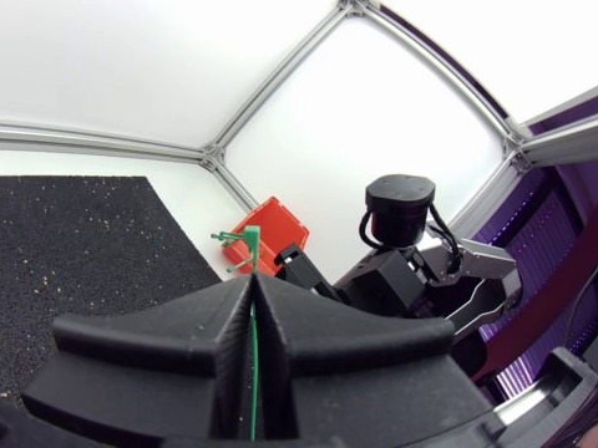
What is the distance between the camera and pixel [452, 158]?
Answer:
I'd say 29.2 inches.
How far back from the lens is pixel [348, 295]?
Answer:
9.1 inches from the camera.
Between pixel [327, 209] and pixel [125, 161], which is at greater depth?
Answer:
Pixel [327, 209] is the more distant one.
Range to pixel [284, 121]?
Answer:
Estimated at 33.7 inches.
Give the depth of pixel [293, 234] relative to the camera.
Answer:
Estimated at 30.4 inches.
